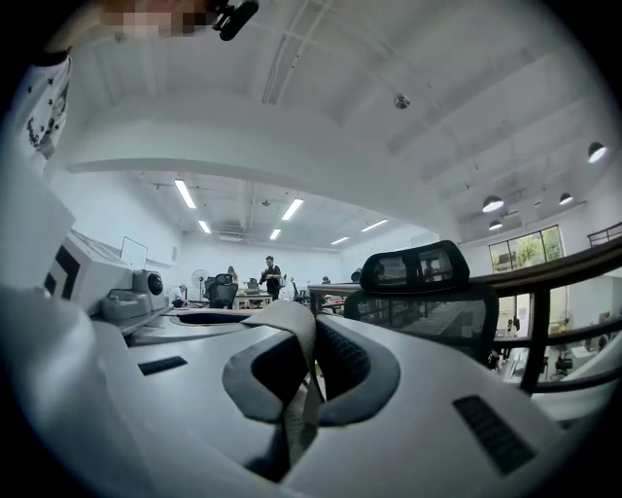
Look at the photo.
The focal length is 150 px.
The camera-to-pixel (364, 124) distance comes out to 6.9 ft.
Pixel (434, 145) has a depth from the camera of 7.3 ft.
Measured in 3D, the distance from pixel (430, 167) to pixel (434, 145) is 2.2 ft.
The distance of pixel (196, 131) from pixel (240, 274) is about 16.3 ft.
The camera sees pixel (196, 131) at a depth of 3.7 ft.
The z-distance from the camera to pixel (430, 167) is 9.1 ft.
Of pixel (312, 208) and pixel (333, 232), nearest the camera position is pixel (312, 208).
